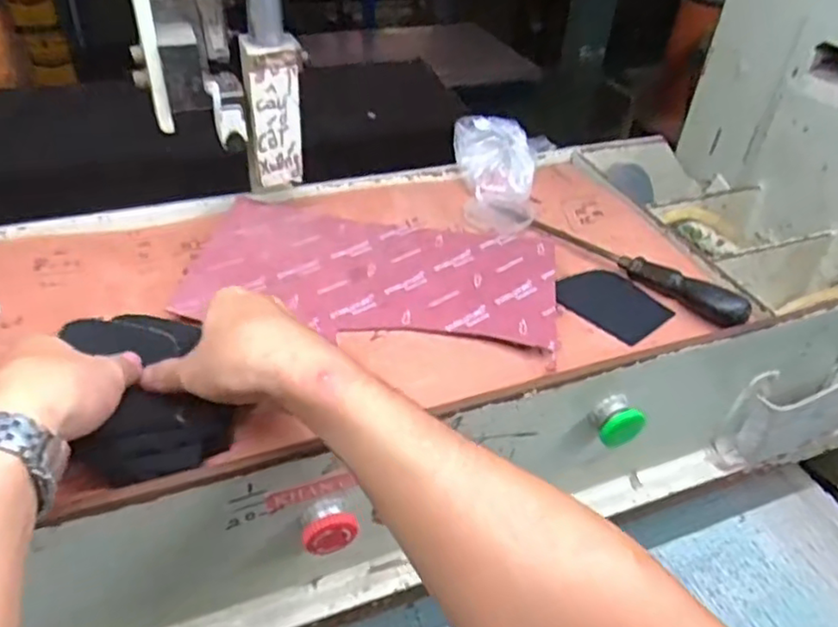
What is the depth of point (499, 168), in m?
0.680
